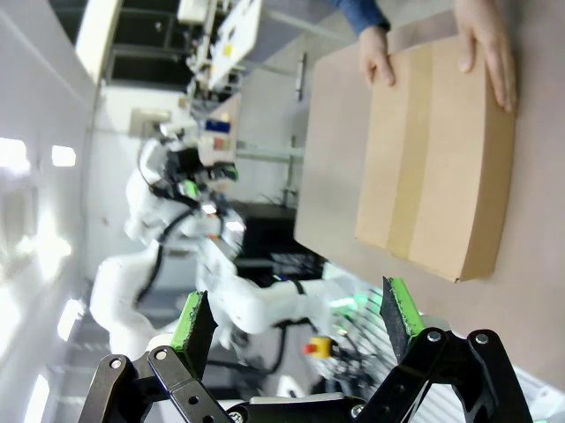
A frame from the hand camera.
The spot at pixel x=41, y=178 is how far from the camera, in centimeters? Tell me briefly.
Maybe 259.1 centimetres.

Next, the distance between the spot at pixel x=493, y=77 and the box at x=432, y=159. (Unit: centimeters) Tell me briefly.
15.5 centimetres

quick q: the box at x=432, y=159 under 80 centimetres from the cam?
yes

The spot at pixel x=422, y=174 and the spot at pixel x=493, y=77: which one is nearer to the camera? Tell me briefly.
I'd say the spot at pixel x=493, y=77.

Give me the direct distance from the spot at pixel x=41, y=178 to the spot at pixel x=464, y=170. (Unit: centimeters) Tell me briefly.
Just about 349.7 centimetres.

